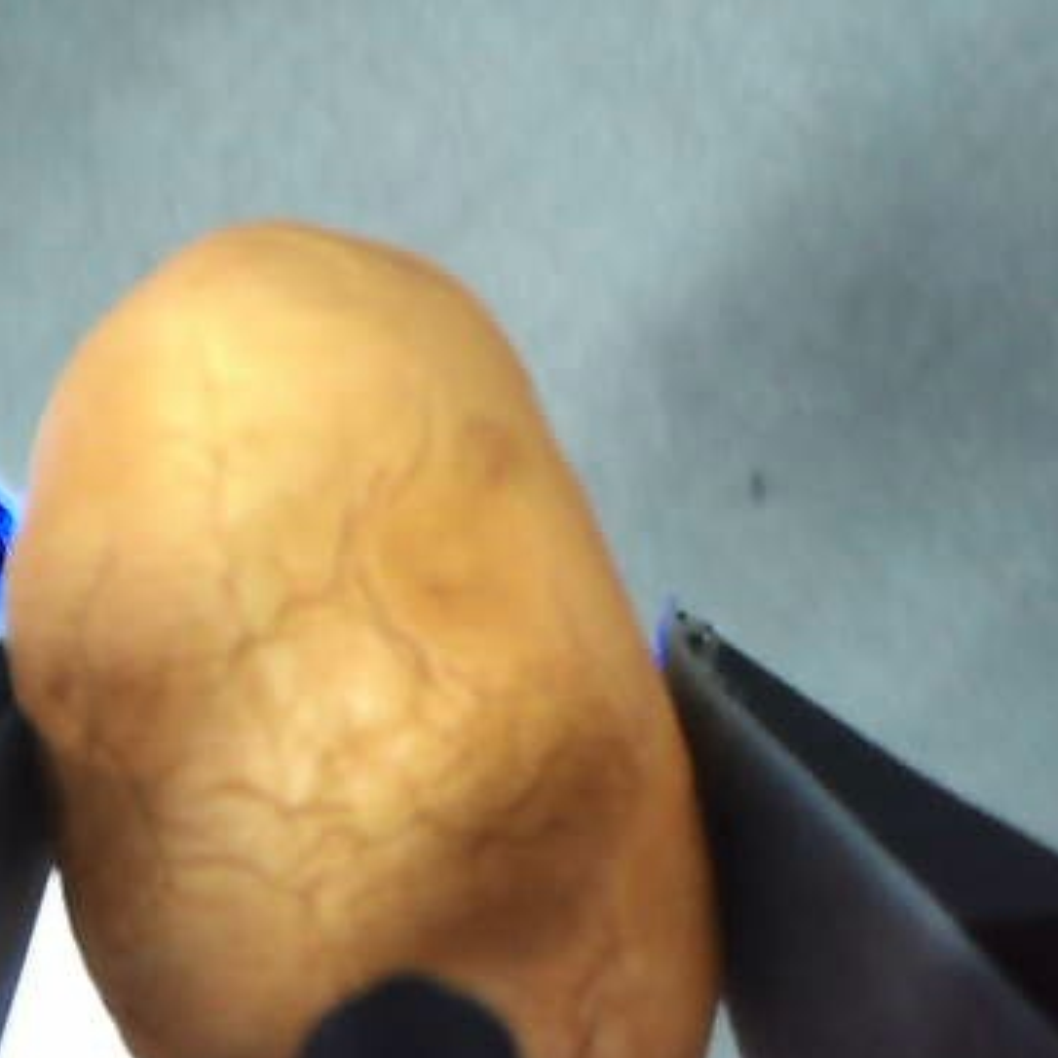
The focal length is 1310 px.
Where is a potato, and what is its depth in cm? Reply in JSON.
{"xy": [355, 758], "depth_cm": 8.9}
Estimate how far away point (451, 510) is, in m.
0.10
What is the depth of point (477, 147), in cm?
34.1
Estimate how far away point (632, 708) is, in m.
0.10
